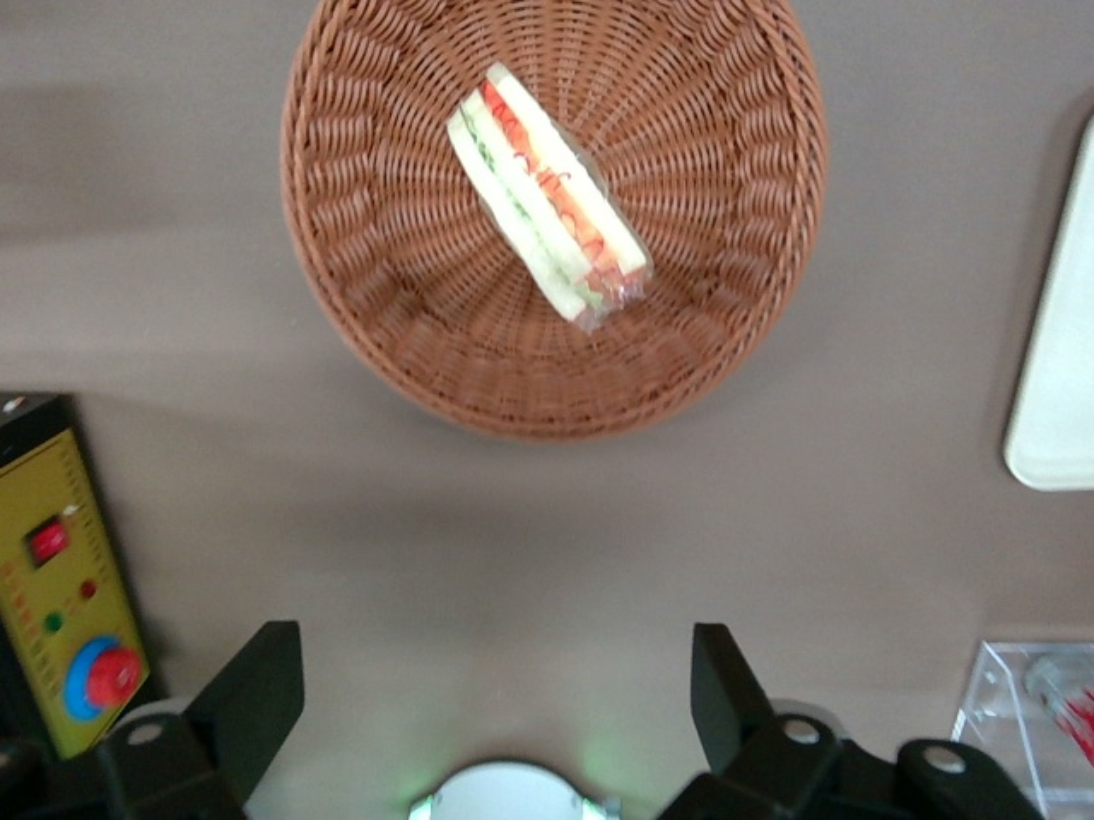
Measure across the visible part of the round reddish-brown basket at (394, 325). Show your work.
Actual size ~ 29.2 cm
Edge pixels: (288, 219), (819, 219)
Apparent size = 819 - 288 = 531 px
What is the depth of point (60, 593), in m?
0.460
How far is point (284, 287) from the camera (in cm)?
43.8
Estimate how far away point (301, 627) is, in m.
0.556
